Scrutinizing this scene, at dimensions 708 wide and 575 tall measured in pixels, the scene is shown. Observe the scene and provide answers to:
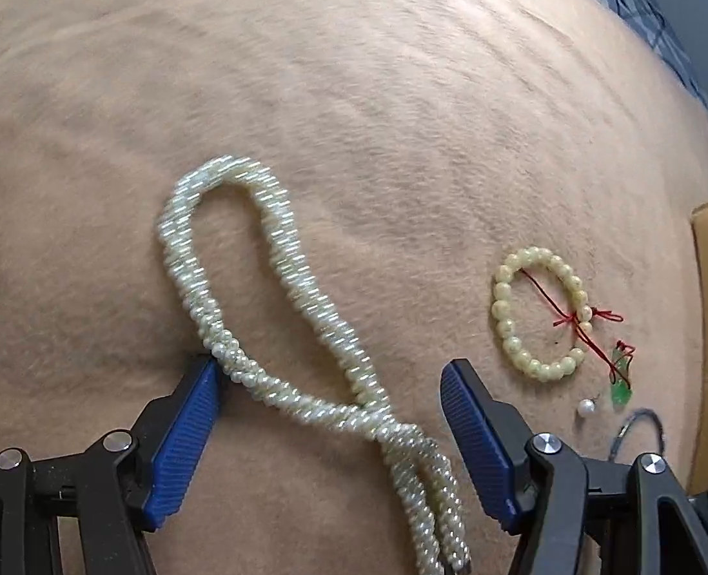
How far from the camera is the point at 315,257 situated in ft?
0.427

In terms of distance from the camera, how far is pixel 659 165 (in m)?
0.247

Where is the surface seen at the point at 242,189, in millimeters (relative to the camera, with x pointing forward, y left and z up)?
(126, 37, 32)

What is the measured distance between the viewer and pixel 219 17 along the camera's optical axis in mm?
137

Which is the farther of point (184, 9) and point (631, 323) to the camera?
point (631, 323)

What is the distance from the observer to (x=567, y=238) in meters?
0.176

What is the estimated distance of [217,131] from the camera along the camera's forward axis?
0.416 ft

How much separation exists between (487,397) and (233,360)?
0.072 meters

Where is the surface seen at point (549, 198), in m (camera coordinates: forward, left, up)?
(0.178, -0.098, 0.042)

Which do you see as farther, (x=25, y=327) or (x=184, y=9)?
(x=184, y=9)

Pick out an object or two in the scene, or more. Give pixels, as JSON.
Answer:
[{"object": "pearl necklace", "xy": [264, 306]}]

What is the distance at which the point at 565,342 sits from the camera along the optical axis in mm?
162

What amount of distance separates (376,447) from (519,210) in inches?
4.65

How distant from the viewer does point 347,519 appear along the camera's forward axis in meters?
0.116

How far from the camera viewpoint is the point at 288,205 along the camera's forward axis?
0.130m

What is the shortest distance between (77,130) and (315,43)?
0.347 feet

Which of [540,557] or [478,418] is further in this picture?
[478,418]

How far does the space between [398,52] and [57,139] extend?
0.153 m
